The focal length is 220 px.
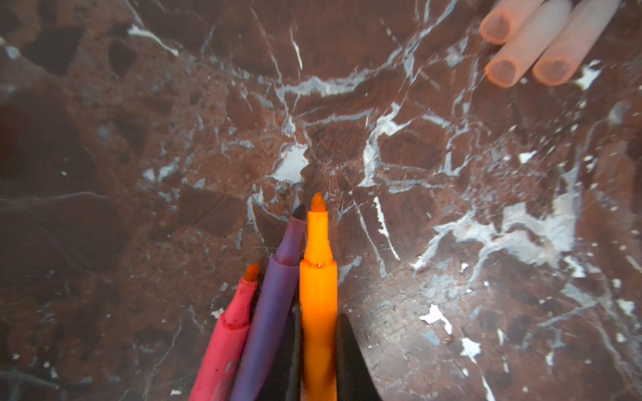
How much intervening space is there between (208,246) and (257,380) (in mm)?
62

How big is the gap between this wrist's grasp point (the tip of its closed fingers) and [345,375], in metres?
0.033

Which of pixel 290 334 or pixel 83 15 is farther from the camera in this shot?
pixel 83 15

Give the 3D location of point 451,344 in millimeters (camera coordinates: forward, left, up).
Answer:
(113, -66, -68)

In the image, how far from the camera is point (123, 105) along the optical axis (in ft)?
0.368

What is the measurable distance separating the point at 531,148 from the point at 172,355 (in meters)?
0.206

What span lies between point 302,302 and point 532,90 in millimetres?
149

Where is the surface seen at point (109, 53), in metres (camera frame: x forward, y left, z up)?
(0.112, 0.105, 0.068)

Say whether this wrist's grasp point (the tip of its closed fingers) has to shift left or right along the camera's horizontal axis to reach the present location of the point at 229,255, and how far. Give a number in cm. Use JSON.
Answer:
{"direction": "left", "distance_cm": 4.5}

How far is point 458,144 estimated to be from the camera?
0.375ft

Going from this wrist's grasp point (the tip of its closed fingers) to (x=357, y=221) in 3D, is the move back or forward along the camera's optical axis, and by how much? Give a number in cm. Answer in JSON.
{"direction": "forward", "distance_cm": 1.9}

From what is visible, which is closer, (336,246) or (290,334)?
(290,334)

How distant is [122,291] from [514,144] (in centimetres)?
20.9

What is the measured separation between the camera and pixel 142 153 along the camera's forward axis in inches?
4.42

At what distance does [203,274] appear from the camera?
4.42 inches

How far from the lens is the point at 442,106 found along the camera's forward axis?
0.375ft

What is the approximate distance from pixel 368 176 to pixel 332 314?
0.062 m

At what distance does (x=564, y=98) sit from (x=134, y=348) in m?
0.247

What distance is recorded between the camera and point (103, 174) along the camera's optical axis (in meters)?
0.112

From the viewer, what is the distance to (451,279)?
11.4 centimetres

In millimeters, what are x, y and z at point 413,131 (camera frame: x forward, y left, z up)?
(114, -47, 32)

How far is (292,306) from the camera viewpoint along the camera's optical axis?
0.359 feet

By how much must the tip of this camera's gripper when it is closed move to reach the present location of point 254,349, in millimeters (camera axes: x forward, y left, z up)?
(7, 29, -12)

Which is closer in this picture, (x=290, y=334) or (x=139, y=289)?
(x=290, y=334)

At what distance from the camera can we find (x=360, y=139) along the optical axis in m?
0.114
